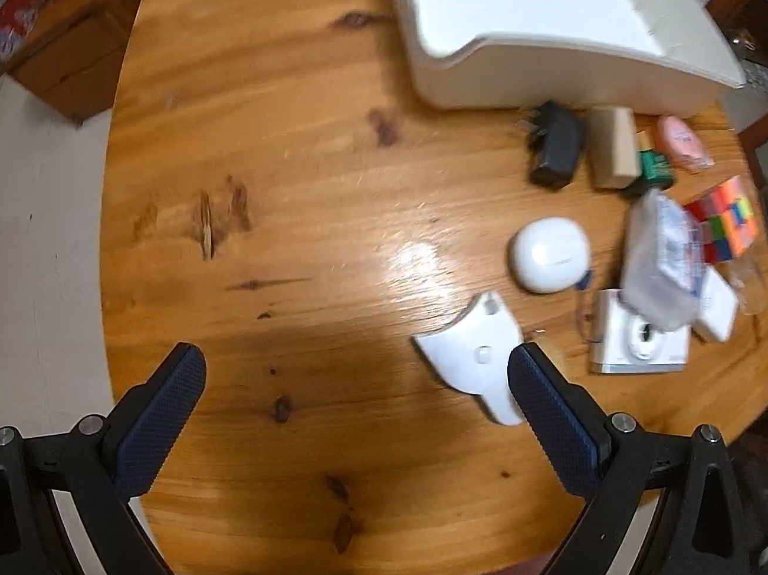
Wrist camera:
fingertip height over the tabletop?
around 8.2 cm
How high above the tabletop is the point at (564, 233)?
around 2.2 cm
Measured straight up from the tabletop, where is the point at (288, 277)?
around 0.0 cm
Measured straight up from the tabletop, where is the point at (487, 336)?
around 1.9 cm
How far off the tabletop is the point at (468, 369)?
around 1.9 cm
